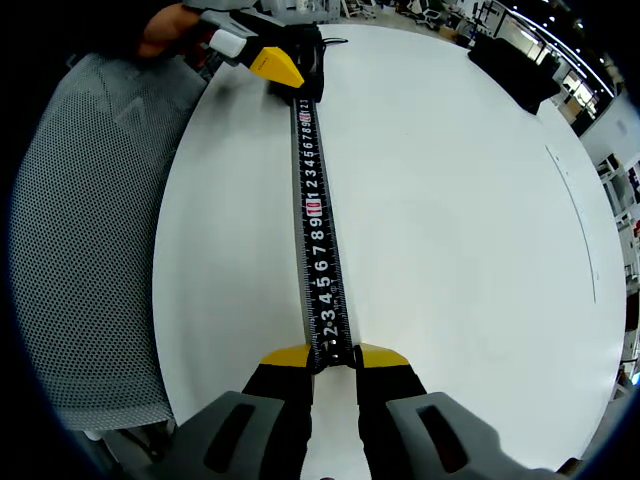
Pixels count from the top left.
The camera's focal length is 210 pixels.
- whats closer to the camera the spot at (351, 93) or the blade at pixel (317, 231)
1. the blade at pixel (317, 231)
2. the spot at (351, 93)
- 1
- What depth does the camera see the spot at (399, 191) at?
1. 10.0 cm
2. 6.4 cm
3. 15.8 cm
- 3
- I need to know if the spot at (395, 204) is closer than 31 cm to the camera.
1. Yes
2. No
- 1
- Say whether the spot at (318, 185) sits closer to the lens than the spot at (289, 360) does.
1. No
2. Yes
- 1
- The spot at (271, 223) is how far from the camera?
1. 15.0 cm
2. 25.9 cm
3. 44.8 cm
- 1
